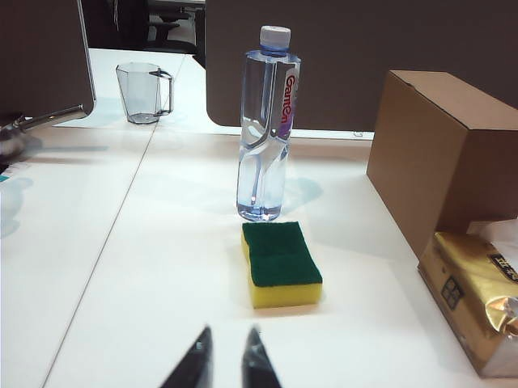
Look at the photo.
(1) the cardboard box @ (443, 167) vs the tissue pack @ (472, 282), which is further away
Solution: the cardboard box
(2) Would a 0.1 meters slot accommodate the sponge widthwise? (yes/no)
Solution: yes
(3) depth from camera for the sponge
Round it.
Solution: 0.36 meters
